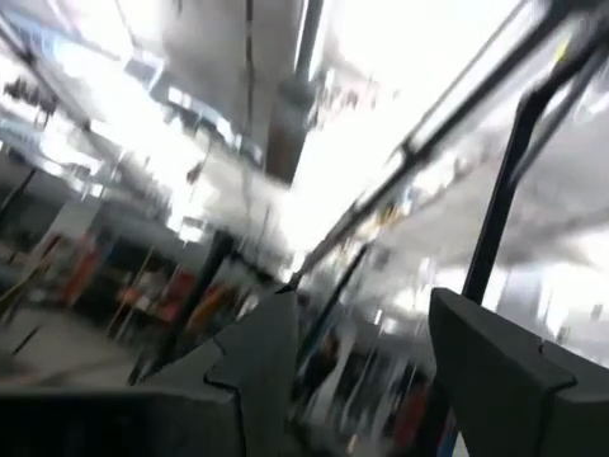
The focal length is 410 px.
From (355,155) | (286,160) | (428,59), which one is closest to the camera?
(428,59)

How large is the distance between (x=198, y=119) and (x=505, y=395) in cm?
427.8

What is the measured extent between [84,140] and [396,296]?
405.2 cm

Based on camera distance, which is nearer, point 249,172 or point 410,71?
point 410,71

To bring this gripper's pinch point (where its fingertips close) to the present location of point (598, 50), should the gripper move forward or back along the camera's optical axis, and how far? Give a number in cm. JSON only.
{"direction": "forward", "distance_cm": 79.4}

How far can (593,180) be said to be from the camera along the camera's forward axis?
241.5cm

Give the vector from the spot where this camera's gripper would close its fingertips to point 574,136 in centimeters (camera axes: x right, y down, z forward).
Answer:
(152.4, -54.6, 213.6)

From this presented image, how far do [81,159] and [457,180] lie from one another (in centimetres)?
422.0

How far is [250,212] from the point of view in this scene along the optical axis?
5085 millimetres

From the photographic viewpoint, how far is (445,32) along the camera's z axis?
230.8cm

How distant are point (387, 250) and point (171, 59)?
2.710 meters

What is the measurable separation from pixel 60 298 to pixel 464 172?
14.359 feet

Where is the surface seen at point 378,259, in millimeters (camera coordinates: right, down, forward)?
(817, 340, 4460)

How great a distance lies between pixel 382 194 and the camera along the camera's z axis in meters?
3.787

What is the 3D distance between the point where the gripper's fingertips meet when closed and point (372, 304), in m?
4.346

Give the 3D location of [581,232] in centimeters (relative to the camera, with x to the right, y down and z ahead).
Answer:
(199.1, 3.1, 281.4)

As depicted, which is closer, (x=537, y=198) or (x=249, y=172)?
(x=537, y=198)

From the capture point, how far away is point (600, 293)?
3.253 meters

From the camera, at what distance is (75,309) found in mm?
4712

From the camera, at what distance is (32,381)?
8.916 feet

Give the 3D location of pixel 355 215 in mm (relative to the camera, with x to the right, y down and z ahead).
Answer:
(530, -136, 4179)

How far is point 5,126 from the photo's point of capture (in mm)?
4692

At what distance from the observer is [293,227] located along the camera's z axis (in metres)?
4.996

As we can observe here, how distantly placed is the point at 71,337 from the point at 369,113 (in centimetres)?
329.7

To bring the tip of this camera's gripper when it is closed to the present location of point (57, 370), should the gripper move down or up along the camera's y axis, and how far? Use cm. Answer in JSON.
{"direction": "down", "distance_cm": 100.3}

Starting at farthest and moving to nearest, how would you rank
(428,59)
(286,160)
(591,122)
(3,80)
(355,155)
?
(3,80)
(286,160)
(355,155)
(428,59)
(591,122)
